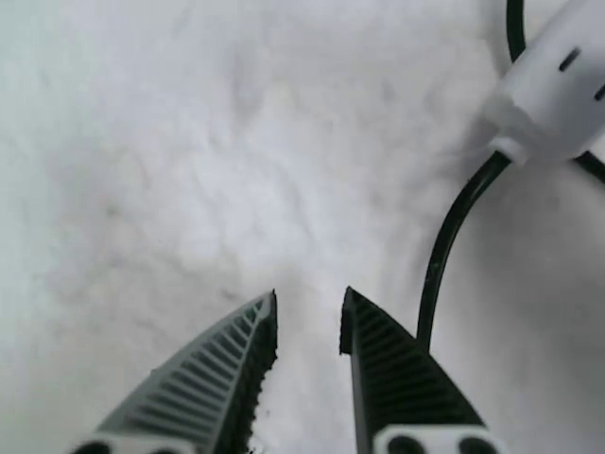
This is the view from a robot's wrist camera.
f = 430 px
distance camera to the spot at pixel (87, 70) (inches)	6.1
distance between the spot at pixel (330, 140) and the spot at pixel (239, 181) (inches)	1.3
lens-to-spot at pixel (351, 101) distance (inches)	5.4
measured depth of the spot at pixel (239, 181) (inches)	5.8
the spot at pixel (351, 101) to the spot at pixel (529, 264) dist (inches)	2.9
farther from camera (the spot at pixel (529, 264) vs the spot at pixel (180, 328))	spot at pixel (180, 328)
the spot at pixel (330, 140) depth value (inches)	5.5
